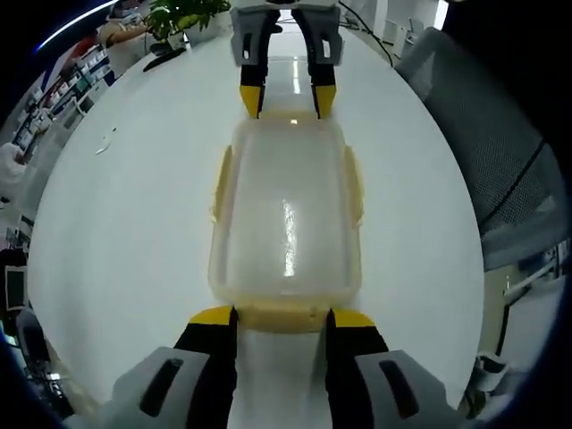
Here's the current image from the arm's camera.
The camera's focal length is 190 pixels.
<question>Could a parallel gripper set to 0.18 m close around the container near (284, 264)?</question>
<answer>Yes</answer>
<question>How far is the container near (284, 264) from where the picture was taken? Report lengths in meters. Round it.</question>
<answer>From the viewpoint of this photo, the container near (284, 264) is 0.13 m away.</answer>
